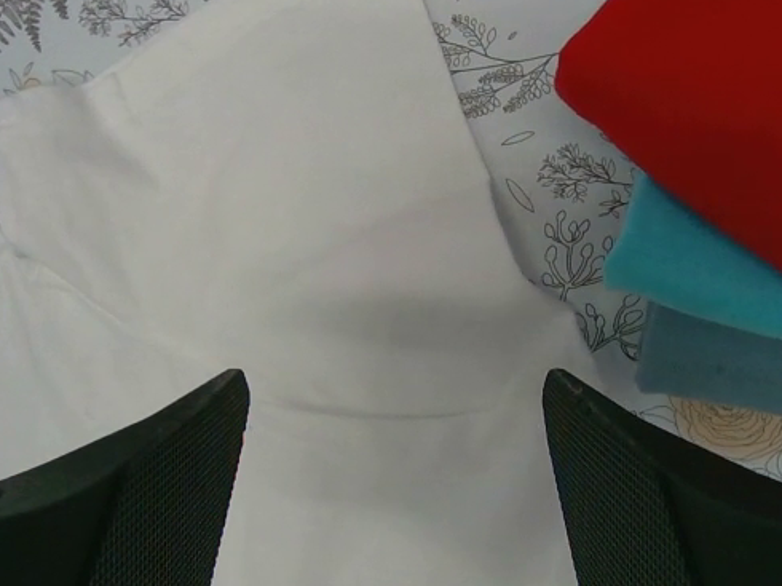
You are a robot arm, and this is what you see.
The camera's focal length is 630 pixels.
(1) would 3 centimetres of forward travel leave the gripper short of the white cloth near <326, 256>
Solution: Yes
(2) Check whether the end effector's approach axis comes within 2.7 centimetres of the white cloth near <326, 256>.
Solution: No
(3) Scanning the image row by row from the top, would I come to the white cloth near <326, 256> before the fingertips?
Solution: Yes
